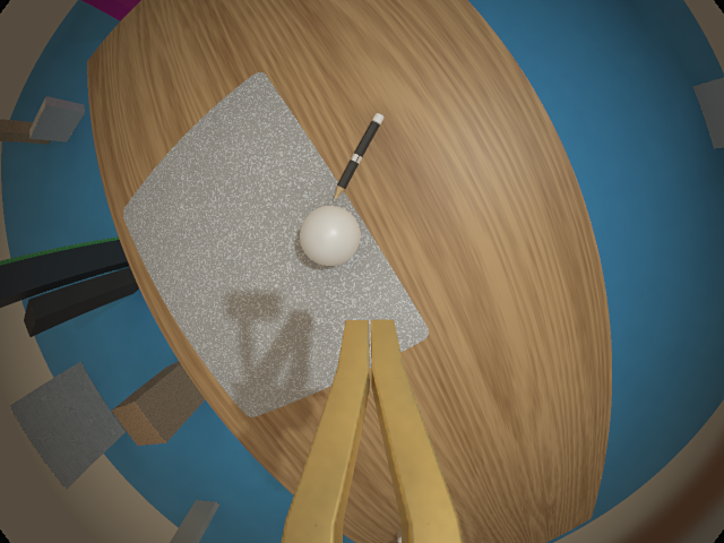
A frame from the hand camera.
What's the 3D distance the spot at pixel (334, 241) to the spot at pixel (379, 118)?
5.3 inches
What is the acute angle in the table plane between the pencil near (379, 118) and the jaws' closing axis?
61°
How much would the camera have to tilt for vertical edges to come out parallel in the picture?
77°
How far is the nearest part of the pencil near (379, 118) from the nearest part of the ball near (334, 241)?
0.5 inches
